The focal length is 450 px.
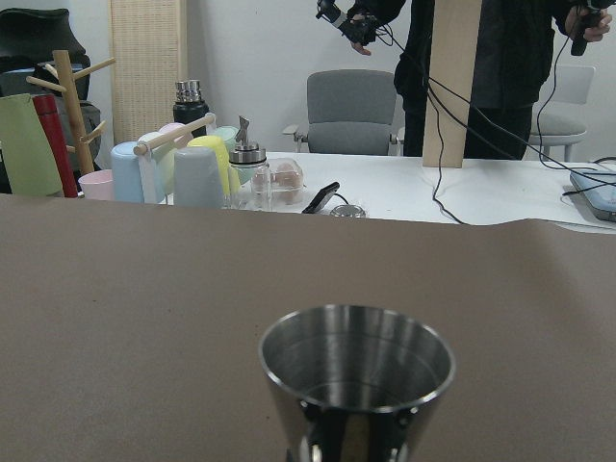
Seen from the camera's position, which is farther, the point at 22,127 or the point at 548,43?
the point at 548,43

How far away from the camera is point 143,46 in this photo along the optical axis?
2.25 m

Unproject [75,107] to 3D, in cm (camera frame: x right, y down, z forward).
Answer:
(-41.7, -22.6, 79.9)

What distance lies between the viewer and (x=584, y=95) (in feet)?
5.72

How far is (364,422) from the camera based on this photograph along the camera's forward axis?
0.14m

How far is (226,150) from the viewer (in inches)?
27.77

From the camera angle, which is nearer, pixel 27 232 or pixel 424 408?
pixel 424 408

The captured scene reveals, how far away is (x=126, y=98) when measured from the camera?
7.667 feet

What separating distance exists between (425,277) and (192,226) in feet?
0.91

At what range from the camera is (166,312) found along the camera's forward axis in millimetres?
370

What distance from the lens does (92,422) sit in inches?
10.56

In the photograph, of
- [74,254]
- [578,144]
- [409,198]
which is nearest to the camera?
[74,254]

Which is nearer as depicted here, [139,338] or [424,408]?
[424,408]

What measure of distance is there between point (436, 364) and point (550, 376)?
0.561ft

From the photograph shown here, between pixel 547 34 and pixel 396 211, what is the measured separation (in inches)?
29.22

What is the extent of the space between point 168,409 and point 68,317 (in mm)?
149

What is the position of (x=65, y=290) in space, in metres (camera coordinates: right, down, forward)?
(-0.220, 0.051, 0.405)

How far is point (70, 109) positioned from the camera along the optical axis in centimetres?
79.6

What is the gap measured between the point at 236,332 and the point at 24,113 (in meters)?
0.55

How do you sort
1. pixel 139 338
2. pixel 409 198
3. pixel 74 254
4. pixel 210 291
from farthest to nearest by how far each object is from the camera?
pixel 409 198 → pixel 74 254 → pixel 210 291 → pixel 139 338

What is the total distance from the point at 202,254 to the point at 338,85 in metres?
1.85

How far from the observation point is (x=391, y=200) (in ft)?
2.92

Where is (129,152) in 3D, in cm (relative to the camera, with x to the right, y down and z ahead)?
(-25.2, -11.4, 62.9)
